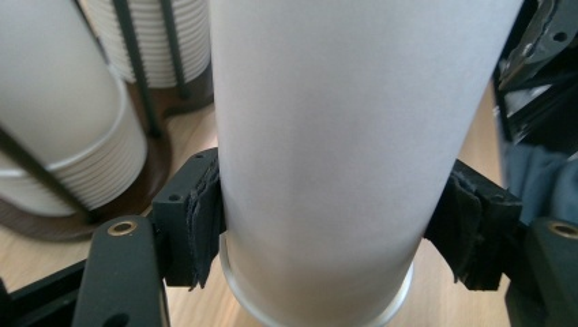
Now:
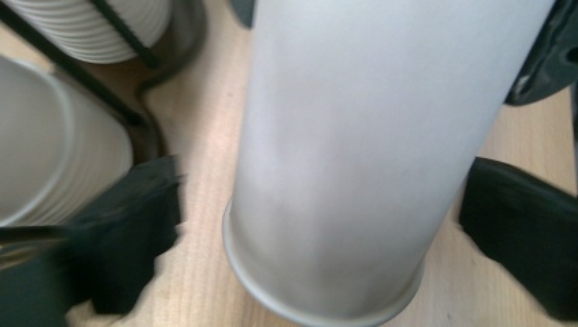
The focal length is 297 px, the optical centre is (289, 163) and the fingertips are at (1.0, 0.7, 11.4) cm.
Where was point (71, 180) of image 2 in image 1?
[104, 154]
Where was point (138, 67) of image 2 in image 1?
[172, 95]
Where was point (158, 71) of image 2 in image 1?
[186, 103]
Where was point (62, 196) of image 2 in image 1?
[92, 164]
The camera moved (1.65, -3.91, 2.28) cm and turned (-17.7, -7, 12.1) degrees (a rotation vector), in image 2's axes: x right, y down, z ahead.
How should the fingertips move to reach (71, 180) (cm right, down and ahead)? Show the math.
Match in image 1: (104, 154)
Lens distortion: small
Corrected for the turn = (104, 154) rotated by (17.7, 7, -12.1) degrees = (138, 98)
Disparity in y = 98 − 180 = -82 px
Pixels from centre = 98 − 163 = -65 px
Depth = (focal length × move down − pixels from centre × move ahead) / disparity = (297 × (-3.91) − (-65) × 2.28) / (-82) = (-1161.27 − (-148.2)) / (-82) = -1013.07 / (-82) = 12.4 cm
Right of the camera = (x − centre x) × depth / focal length = (71 − 289) × 12.4 / 297 = -9.1 cm
Down from the camera = (y − centre y) × depth / focal length = (180 − 163) × 12.4 / 297 = 0.7 cm
From the fingertips = (right, down, depth) − fingertips = (-9.1, 0.7, 12.4) − (1.0, 0.7, 11.4) = (-10.1, 0.0, 1.0) cm
Would the fingertips close on that exact spot? no
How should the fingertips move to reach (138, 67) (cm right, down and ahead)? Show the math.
Match in image 1: (172, 95)
Lens distortion: small
Corrected for the turn = (172, 95) rotated by (17.7, 7, -12.1) degrees = (179, 20)
Disparity in y = 20 − 67 = -47 px
Pixels from centre = 20 − 163 = -143 px
Depth = (focal length × move down − pixels from centre × move ahead) / disparity = (297 × (-3.91) − (-143) × 2.28) / (-47) = (-1161.27 − (-326.04)) / (-47) = -835.23 / (-47) = 17.8 cm
Right of the camera = (x − centre x) × depth / focal length = (138 − 289) × 17.8 / 297 = -9.0 cm
Down from the camera = (y − centre y) × depth / focal length = (67 − 163) × 17.8 / 297 = -5.8 cm
From the fingertips = (right, down, depth) − fingertips = (-9.0, -5.8, 17.8) − (1.0, 0.7, 11.4) = (-10.0, -6.5, 6.4) cm
Would the fingertips close on that exact spot? no
